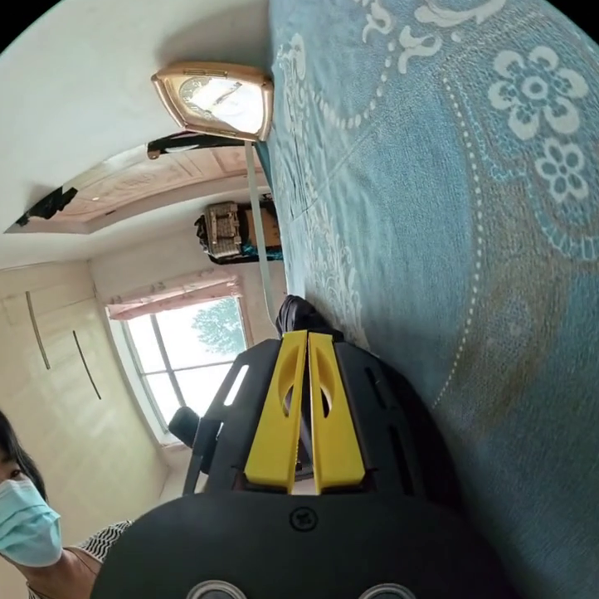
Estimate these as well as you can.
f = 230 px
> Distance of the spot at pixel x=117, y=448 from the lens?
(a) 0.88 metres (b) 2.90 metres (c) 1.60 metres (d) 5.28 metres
(b) 2.90 metres
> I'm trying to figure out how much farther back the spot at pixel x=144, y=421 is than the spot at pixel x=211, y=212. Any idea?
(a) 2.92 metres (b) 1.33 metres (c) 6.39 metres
(b) 1.33 metres
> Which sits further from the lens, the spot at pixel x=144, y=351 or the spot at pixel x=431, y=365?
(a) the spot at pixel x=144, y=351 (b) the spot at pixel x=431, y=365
(a) the spot at pixel x=144, y=351
